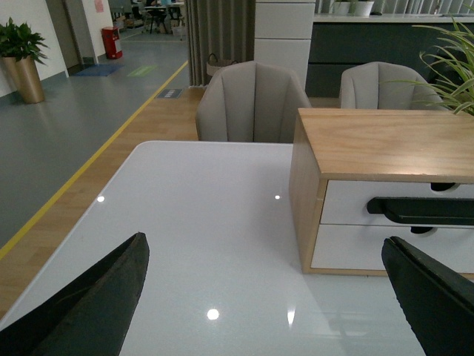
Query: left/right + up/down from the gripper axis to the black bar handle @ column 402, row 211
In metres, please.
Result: It's 0.218 m right and 0.165 m down.
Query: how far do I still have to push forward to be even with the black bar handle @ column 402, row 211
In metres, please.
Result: 0.250 m.
